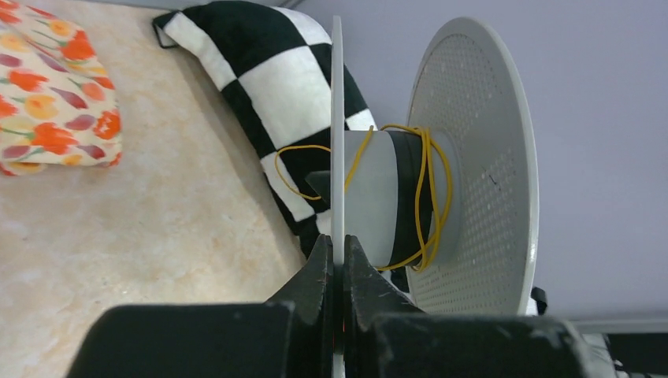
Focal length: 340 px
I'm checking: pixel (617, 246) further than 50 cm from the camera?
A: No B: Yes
B
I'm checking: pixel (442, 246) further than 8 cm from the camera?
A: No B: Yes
B
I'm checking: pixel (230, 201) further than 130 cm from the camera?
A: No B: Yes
A
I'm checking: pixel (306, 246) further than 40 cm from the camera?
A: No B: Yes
B
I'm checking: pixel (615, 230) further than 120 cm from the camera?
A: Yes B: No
B
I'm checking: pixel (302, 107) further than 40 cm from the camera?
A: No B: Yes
B
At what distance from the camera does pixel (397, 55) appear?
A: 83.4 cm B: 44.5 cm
A
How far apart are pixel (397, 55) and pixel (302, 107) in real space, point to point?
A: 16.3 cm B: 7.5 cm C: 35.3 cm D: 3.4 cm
C
